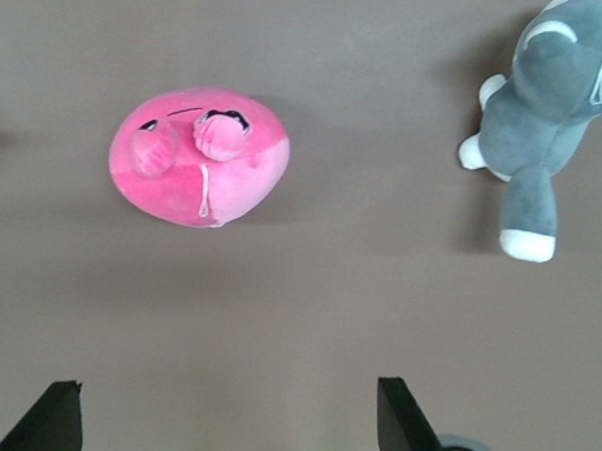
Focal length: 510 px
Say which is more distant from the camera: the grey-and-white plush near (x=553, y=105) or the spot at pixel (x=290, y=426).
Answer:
The spot at pixel (x=290, y=426)
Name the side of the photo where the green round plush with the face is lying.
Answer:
The round plush is pink, on the left
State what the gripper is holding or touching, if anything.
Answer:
Nothing
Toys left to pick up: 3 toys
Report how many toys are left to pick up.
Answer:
3 toys
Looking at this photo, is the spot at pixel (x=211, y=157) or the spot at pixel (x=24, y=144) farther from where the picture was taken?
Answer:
The spot at pixel (x=24, y=144)
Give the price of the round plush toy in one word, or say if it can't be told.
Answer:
Unknown
